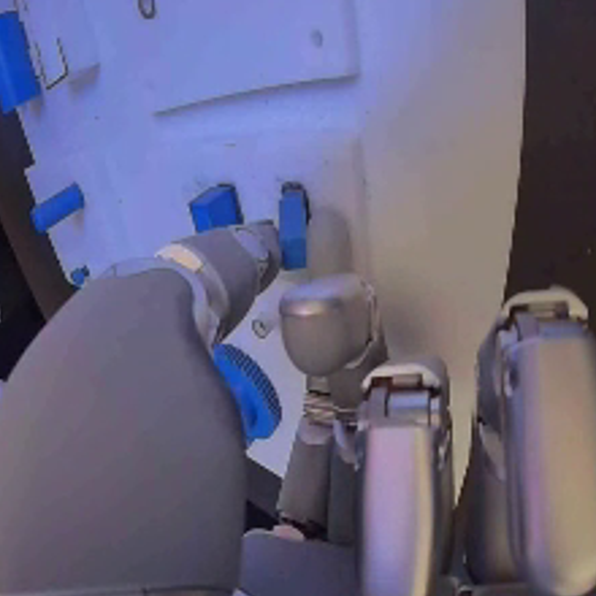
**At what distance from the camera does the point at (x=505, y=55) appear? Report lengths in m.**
0.089

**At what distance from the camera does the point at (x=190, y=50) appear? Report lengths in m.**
0.134

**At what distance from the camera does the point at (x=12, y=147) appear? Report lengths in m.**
0.307

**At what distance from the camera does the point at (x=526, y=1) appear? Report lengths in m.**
0.079

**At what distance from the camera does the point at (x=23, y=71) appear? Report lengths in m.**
0.193

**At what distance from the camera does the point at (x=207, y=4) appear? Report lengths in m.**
0.121

